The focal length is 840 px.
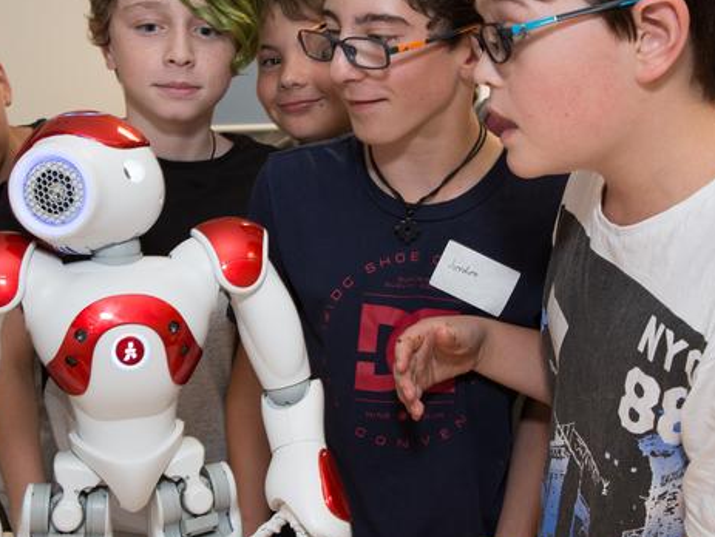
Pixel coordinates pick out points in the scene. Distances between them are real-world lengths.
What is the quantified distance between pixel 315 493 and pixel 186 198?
1.69ft

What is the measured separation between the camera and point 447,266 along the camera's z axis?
41.7 inches

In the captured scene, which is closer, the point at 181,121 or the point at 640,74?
the point at 640,74

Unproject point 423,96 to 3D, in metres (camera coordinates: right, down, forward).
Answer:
(0.08, -0.22, 1.06)

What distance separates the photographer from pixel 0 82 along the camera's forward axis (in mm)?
1523

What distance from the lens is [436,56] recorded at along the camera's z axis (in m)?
1.06

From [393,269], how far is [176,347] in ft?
1.10

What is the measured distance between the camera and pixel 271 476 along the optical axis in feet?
3.03

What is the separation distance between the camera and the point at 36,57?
3.02m

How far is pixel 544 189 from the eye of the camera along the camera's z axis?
43.4 inches

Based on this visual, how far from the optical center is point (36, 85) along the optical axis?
3047 millimetres

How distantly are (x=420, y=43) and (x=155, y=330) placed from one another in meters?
0.49

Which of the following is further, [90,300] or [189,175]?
[189,175]

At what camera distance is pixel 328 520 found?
88cm

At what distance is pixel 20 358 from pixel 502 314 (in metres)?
0.62

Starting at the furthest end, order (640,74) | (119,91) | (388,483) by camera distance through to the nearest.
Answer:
1. (119,91)
2. (388,483)
3. (640,74)

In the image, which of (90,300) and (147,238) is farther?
(147,238)

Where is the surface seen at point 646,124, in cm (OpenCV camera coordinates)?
(27, -14, 81)

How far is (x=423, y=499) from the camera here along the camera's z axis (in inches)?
42.6

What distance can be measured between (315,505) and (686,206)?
18.4 inches

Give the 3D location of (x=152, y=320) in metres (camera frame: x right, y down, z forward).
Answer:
(-0.20, 0.05, 0.81)

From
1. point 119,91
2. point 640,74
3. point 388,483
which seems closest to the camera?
point 640,74

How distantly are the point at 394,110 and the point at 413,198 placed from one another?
4.8 inches
